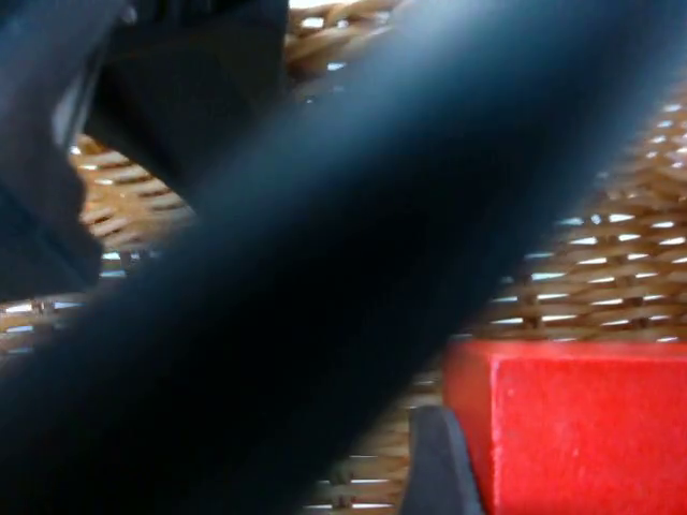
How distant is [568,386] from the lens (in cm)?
8.5

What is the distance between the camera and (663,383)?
8.6 cm

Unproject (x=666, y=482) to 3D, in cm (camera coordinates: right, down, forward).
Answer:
(4.1, 2.6, 8.4)

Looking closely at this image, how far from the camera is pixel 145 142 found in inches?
5.61

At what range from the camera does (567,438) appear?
82 mm

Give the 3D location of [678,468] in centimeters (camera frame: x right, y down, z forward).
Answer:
(4.3, 2.5, 8.4)

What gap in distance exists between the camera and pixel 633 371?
86mm

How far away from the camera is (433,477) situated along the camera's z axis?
89mm

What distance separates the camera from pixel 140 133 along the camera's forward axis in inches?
5.53

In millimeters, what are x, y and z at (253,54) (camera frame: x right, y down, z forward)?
(-17, -43, 126)

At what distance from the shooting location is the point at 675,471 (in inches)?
3.31

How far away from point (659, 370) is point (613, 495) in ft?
0.06

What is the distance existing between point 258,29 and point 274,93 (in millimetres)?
17

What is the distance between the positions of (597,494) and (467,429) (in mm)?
20

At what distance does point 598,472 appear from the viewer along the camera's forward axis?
8.2 cm
